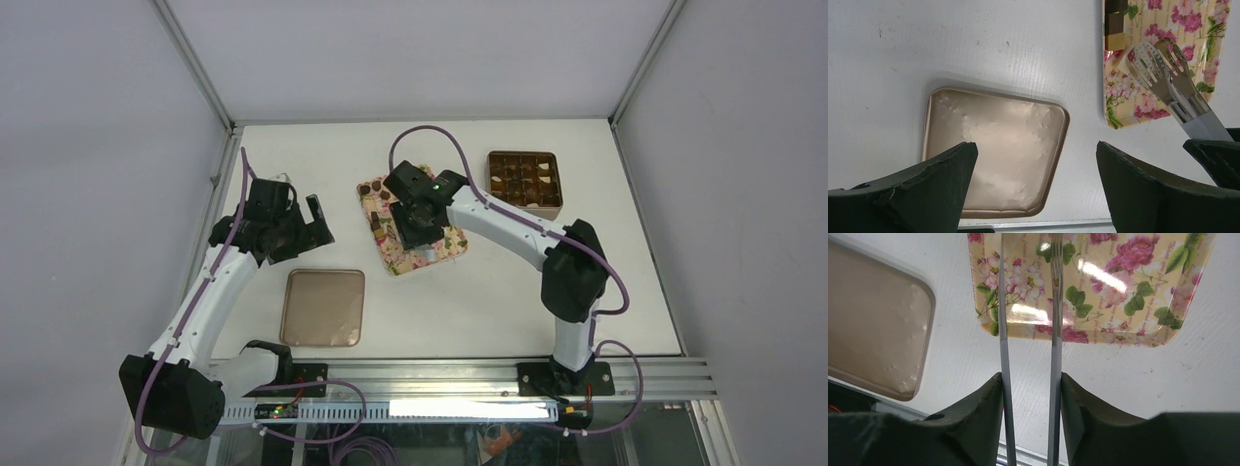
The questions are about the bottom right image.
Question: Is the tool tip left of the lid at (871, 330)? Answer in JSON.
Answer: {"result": false}

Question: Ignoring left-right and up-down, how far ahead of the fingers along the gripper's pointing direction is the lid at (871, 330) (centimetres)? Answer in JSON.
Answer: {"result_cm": 10.8}

